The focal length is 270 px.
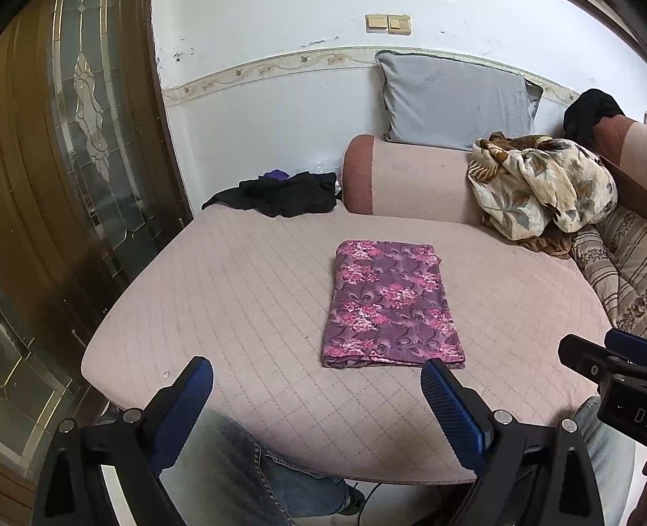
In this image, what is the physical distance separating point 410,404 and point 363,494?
0.42m

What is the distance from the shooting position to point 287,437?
0.31 metres

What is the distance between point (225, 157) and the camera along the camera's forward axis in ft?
3.95

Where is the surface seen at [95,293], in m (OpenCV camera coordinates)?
(-0.905, 0.102, 0.779)

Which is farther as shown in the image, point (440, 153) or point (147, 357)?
point (440, 153)

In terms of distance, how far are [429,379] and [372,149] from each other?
2.937 feet

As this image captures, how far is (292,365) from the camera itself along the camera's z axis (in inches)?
15.86

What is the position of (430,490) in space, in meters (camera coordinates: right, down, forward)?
(0.289, 0.586, 0.467)

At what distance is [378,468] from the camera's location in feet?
0.90

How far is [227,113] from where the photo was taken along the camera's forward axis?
3.511 ft

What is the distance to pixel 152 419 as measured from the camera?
6.1 centimetres

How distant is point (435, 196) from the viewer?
0.80 meters

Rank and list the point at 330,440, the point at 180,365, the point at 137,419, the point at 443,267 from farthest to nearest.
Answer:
1. the point at 443,267
2. the point at 180,365
3. the point at 330,440
4. the point at 137,419

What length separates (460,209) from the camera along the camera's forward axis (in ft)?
2.60

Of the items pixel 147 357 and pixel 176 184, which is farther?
pixel 176 184

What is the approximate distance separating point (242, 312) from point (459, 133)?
0.92 metres

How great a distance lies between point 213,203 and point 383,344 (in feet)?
2.90

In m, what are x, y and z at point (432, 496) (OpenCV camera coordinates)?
(0.290, 0.596, 0.451)

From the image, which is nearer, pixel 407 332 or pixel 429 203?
pixel 407 332

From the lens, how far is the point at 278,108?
1017mm

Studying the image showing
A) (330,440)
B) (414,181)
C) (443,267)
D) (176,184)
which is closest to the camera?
(330,440)

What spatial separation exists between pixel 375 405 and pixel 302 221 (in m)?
0.60

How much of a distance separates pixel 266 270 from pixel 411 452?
1.587 feet
